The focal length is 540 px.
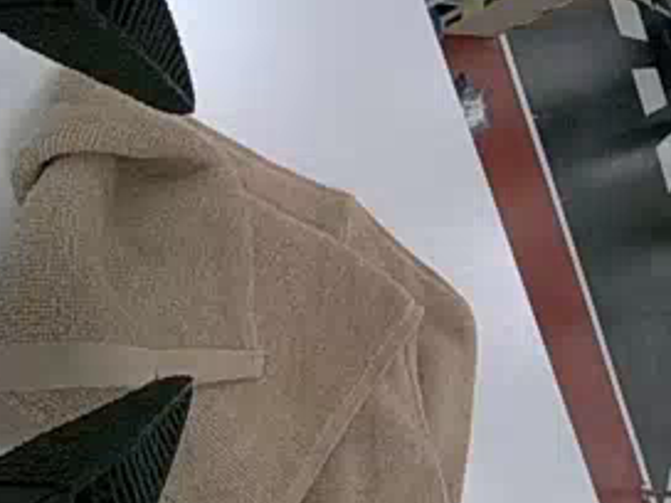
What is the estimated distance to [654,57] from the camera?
6866 mm

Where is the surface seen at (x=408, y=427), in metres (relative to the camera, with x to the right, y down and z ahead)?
(0.049, 0.117, 0.352)

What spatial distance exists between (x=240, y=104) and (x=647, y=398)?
3974 millimetres

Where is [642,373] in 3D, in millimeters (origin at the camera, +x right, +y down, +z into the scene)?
(2137, 855, 3476)

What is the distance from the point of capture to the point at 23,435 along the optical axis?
0.231 m

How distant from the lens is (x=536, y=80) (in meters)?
3.198

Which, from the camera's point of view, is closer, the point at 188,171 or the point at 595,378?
the point at 188,171

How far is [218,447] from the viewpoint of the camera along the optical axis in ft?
0.943

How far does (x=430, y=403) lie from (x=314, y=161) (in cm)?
20.3

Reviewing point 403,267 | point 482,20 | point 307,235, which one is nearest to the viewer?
point 307,235

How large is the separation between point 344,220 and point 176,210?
0.143 m

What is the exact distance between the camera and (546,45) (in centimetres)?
348.9

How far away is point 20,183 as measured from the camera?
24.4 centimetres

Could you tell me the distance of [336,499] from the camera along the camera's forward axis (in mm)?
327

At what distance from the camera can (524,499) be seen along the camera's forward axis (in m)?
0.493

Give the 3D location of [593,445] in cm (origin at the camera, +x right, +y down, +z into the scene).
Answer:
(136.0, 102.7, 267.2)

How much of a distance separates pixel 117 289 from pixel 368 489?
7.63 inches

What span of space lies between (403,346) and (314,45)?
0.777 ft

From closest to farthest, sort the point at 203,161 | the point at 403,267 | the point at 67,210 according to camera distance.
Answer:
1. the point at 67,210
2. the point at 203,161
3. the point at 403,267

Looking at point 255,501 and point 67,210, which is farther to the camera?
point 255,501

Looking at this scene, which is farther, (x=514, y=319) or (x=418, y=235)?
(x=514, y=319)

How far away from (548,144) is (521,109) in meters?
0.329

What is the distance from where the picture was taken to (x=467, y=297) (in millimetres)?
496
